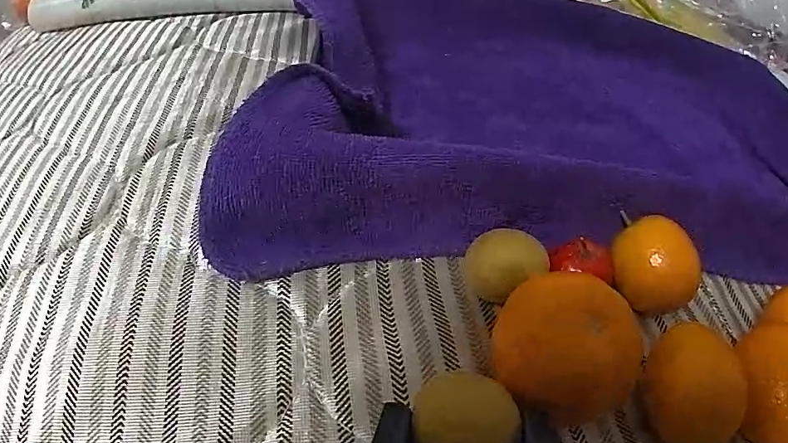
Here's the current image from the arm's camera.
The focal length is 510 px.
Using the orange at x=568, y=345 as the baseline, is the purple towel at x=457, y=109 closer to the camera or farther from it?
farther

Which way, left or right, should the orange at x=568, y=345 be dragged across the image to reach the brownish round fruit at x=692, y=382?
right

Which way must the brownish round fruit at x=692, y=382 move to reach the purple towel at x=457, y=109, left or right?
left

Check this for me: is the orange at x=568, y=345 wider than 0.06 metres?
no

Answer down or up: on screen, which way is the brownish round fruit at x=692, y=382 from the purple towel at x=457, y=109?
down

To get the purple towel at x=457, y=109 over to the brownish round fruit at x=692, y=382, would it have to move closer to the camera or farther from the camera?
closer

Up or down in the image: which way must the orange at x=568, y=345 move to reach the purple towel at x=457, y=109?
up

